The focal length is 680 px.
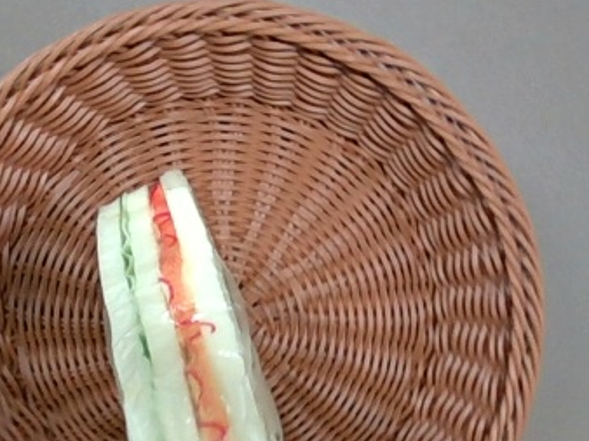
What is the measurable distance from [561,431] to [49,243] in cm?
29.5

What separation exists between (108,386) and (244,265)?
9.4cm

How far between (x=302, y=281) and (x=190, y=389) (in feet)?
0.356

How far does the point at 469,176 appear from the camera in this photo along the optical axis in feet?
1.008

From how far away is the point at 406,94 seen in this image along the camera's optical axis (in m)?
0.296

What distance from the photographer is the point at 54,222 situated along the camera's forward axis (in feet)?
1.080

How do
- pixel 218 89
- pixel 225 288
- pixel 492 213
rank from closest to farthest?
1. pixel 225 288
2. pixel 492 213
3. pixel 218 89

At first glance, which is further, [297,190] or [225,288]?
[297,190]

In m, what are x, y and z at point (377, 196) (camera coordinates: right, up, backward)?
(0.041, 0.012, -0.345)

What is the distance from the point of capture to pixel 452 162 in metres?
0.310

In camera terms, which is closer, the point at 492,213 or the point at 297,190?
the point at 492,213

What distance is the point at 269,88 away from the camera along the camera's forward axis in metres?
0.325

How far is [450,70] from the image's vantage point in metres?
0.358

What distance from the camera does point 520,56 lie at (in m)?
0.362

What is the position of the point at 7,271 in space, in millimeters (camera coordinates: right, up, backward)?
(-143, -25, -327)

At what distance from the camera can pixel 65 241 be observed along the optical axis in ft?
1.084

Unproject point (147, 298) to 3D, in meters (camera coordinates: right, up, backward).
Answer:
(-0.060, -0.032, -0.269)

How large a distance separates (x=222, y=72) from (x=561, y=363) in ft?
0.787

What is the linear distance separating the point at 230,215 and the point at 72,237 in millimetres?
80

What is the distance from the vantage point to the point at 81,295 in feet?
1.086

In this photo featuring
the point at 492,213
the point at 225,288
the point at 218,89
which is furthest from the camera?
the point at 218,89

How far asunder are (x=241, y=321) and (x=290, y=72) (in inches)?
4.60

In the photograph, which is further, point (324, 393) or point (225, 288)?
point (324, 393)
